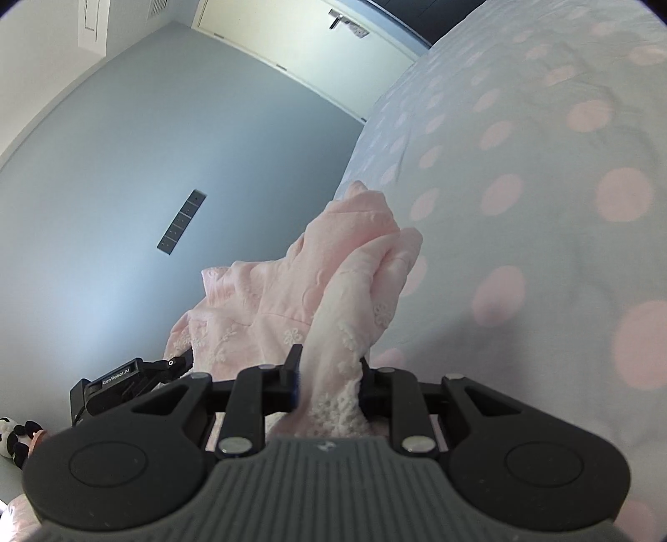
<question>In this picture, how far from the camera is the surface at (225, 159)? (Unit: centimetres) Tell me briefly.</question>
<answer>Relative to the camera, the surface at (225, 159) sits at a depth of 178.5 centimetres.</answer>
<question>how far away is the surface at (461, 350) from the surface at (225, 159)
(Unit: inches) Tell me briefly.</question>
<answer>Going straight from the surface at (225, 159) to the surface at (461, 350) covers 73.4 inches.</answer>
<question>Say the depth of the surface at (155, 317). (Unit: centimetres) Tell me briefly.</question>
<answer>The distance from the camera to the surface at (155, 317) is 143.7 centimetres.</answer>
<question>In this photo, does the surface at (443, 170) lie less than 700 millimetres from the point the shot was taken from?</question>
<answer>Yep</answer>
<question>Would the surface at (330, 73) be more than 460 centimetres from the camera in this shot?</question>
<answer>Nope</answer>
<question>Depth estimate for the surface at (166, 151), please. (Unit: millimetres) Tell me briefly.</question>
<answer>The range from the camera to the surface at (166, 151) is 1621 millimetres.</answer>
